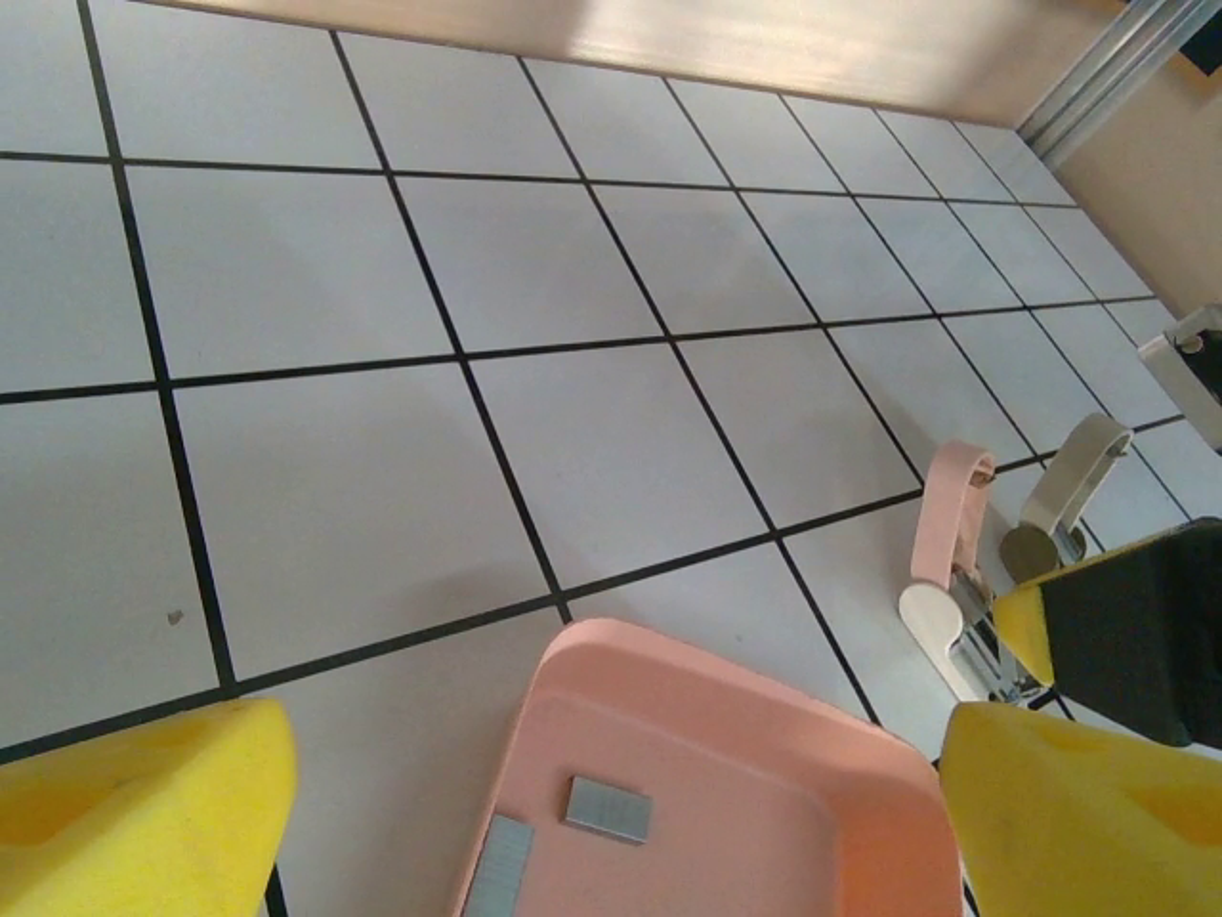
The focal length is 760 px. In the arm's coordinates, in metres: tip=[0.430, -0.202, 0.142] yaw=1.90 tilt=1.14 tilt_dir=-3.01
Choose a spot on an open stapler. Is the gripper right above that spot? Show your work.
Open stapler: pixel (949, 526)
Where the gripper would land: (409, 880)
Offset right in the image ≈ 0.173 m
Offset up in the image ≈ 0.122 m
Image right, in the arm's axes = (cos(yaw), sin(yaw)) = (cos(1.90), sin(1.90)) = (-0.323, 0.946)
Image up, in the arm's axes = (-sin(yaw), cos(yaw)) = (-0.946, -0.323)
Move = offset right × image right + offset up × image up = 0.173 × (-0.323, 0.946) + 0.122 × (-0.946, -0.323) = (-0.171, 0.124) m
Target = tip + move = (0.430, -0.202) + (-0.171, 0.124) = (0.259, -0.078) m
Length of the move = √((-0.171)² + 0.124²) = 0.211 m
Lined up (within 0.02 m)? 0.211 ≥ 0.02, so no
